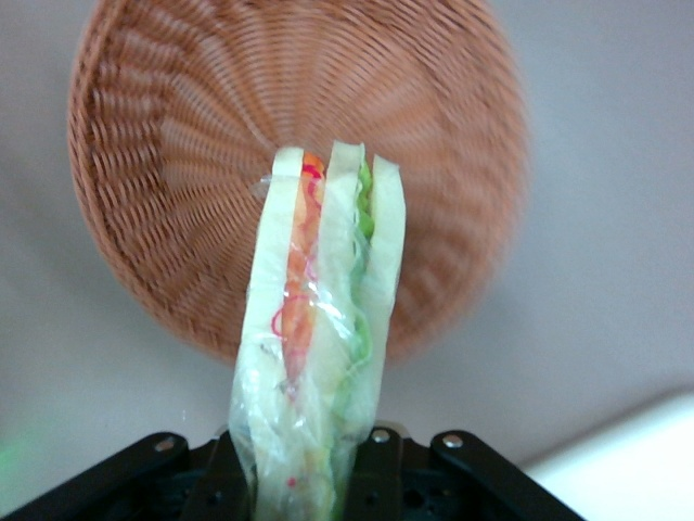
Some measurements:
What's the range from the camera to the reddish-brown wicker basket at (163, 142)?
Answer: Maybe 310 mm.
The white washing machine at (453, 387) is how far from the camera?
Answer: I don't see any white washing machine in this image.
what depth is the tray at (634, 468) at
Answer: The camera is 331 mm from the tray at (634, 468).
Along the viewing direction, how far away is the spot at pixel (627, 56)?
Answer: 260 mm or so.
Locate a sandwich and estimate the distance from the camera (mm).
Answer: (321, 326), 109 mm
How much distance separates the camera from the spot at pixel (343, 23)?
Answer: 269 mm or so.
